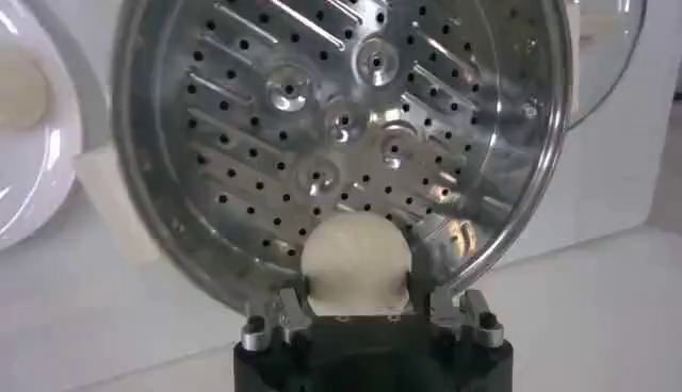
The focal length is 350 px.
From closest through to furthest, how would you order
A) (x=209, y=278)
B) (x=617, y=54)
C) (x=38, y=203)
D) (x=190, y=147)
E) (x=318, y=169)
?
1. (x=209, y=278)
2. (x=190, y=147)
3. (x=318, y=169)
4. (x=38, y=203)
5. (x=617, y=54)

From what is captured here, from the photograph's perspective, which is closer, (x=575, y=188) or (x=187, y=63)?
(x=187, y=63)

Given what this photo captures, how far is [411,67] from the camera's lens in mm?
283

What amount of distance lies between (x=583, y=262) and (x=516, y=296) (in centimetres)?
14.8

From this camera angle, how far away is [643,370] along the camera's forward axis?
0.377 metres

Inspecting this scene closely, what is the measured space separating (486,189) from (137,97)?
271 millimetres

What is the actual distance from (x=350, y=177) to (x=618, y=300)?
43.7 centimetres

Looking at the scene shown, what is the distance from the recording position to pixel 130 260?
238 mm

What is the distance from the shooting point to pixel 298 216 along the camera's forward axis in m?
0.308

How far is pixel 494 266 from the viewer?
56.4cm

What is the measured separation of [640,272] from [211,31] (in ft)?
2.120

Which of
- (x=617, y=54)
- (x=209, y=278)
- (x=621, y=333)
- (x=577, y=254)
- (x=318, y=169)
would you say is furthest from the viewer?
(x=577, y=254)

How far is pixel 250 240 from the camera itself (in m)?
0.304

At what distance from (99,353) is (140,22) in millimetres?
458

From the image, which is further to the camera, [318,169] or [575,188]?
[575,188]

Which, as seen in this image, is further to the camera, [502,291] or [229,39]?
[502,291]

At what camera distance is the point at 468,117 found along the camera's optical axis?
30.7 cm

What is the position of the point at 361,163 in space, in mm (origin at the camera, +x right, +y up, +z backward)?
(16, 33, -301)

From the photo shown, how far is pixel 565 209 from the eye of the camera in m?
0.560

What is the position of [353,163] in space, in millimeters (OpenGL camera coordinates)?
(8, 32, -300)

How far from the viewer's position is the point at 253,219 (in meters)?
0.300

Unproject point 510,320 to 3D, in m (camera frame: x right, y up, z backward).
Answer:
(0.228, -0.162, -0.470)

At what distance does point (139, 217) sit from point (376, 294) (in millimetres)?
149
